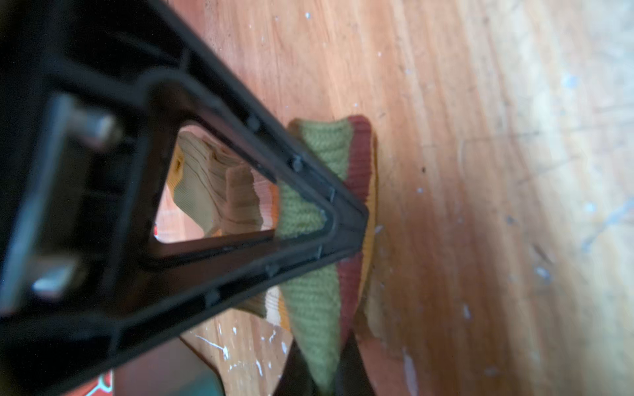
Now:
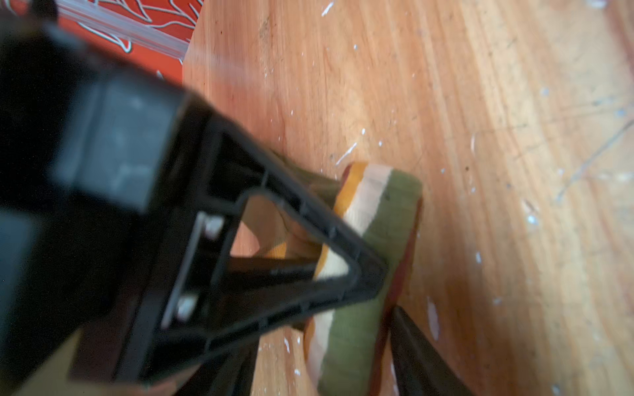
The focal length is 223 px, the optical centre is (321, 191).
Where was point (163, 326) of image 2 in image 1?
moved
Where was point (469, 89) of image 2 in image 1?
[455, 75]
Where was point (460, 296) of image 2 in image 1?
[444, 355]
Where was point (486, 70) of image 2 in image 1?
[480, 47]
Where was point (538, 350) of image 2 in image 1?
out of view
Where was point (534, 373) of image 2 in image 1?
out of view
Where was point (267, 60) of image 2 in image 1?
[215, 36]
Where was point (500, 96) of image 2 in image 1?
[500, 87]
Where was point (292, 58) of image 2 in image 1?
[239, 32]
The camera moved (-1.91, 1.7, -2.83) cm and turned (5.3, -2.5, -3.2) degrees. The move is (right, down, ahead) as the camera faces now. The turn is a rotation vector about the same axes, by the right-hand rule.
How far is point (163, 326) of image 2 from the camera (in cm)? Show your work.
Same point in image 1: it moved, so can't triangulate
Estimated depth ~ 5.5 cm
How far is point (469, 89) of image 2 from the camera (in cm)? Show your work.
Same point in image 1: (455, 75)
Lens distortion: small, but non-square pixels can throw off triangulation
Estimated depth ~ 9.3 cm
